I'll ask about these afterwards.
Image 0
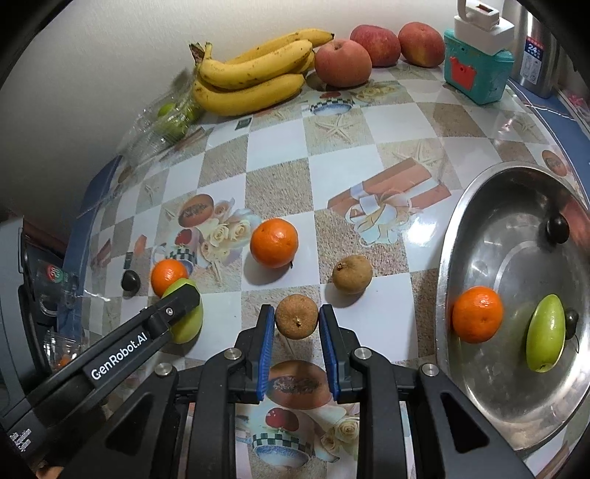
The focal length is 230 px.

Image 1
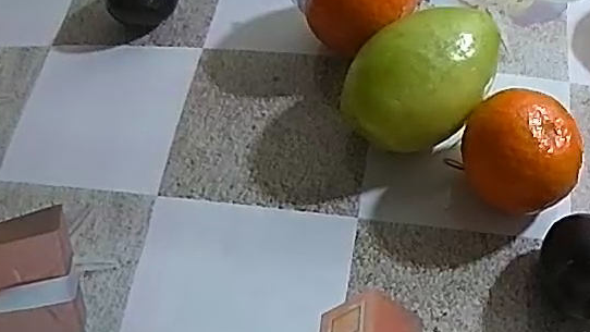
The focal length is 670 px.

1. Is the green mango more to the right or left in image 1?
right
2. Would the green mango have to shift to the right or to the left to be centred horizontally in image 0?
right
